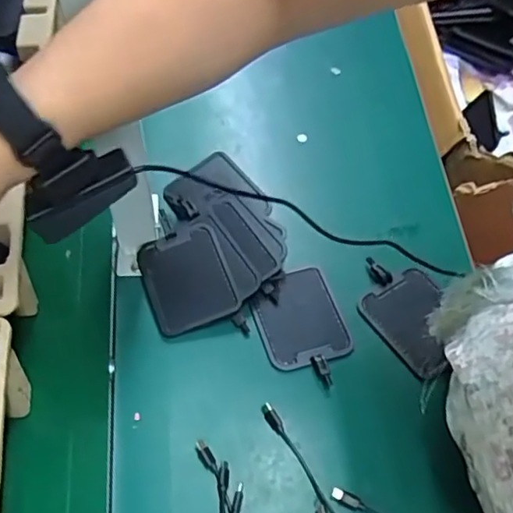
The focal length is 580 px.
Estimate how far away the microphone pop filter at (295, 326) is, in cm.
54.6
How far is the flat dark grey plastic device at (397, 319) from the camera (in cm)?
53.5
